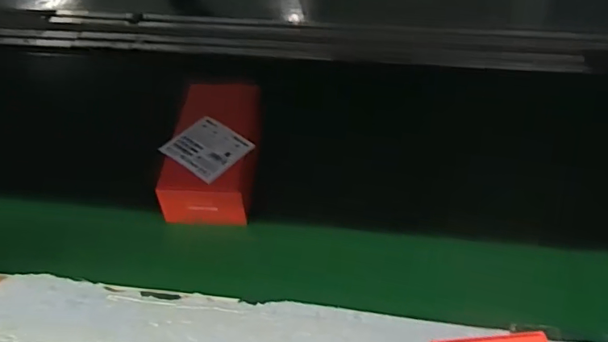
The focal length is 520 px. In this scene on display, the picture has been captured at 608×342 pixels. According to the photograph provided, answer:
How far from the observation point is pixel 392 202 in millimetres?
918

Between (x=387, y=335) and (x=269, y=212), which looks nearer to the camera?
(x=387, y=335)

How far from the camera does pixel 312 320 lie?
0.47 metres

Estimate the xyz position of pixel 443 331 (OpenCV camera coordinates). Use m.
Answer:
(0.125, 0.143, 0.466)

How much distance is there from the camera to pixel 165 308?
0.48 meters

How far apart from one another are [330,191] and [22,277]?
0.50 m

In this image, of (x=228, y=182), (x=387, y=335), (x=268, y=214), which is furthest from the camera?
(x=268, y=214)

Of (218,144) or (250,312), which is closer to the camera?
(250,312)

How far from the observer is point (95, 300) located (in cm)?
49.5

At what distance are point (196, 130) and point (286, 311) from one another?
0.24 metres

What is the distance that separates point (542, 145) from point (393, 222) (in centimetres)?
27.4

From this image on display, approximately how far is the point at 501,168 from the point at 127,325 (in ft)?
2.14

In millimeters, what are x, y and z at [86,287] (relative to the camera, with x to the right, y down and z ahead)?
(-208, 112, 498)

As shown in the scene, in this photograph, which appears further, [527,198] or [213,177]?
[527,198]

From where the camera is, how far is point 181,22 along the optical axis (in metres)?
0.90

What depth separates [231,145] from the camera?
0.58 meters

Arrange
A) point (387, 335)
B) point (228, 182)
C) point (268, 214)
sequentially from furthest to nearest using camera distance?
point (268, 214) → point (228, 182) → point (387, 335)

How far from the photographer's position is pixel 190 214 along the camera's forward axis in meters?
0.55

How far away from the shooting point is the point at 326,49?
87.9cm

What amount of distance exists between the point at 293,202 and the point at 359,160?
0.14 meters

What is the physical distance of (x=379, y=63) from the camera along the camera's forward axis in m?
0.88

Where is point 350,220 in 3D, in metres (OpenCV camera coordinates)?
(0.080, 0.086, 0.902)

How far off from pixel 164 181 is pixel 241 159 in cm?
8.4
